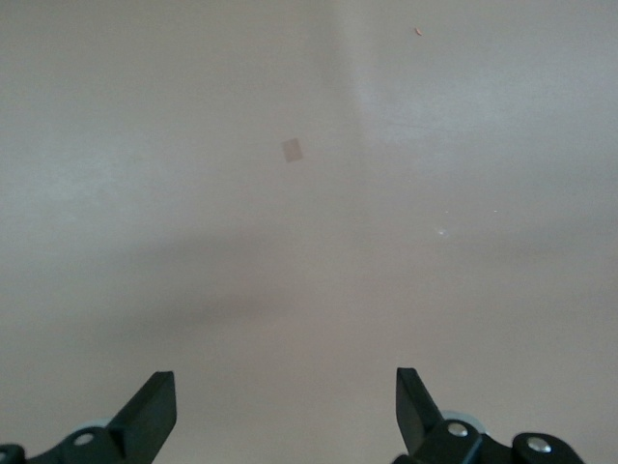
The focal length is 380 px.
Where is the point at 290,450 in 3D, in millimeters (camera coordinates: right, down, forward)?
(-36, 353, 612)

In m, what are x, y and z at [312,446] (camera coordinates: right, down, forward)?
(0.001, 0.344, 0.610)

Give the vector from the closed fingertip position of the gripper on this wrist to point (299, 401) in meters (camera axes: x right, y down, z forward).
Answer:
(-0.009, 0.201, 0.430)

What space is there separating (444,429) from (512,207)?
0.506 meters

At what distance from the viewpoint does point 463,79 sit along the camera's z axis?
0.503 m

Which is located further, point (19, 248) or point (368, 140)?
point (19, 248)

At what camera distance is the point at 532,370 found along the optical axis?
57.9 centimetres

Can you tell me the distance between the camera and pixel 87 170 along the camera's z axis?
1.745 ft

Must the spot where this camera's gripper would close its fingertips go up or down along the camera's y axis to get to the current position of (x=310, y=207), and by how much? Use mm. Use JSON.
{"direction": "up", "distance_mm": 104}

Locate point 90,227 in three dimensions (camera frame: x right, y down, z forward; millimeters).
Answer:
(-326, -13, 547)

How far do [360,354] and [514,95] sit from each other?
1.414 ft

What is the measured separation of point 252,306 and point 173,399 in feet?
1.373

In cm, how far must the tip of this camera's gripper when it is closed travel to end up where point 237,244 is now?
40.0

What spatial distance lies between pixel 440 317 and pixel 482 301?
6.6 centimetres

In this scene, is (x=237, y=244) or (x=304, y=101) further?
(x=237, y=244)

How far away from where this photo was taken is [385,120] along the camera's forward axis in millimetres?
514

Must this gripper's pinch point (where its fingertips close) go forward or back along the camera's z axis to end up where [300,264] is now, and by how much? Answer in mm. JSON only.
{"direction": "forward", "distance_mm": 389}

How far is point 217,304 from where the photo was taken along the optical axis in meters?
0.566

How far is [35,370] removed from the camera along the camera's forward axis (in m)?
0.589

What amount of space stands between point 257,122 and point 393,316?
34.6 centimetres

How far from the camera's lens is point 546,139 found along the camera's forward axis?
516mm

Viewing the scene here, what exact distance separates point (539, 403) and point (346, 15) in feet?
2.126

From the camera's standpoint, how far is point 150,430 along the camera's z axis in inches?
4.99

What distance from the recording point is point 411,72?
503 mm

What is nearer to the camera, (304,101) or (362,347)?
(304,101)
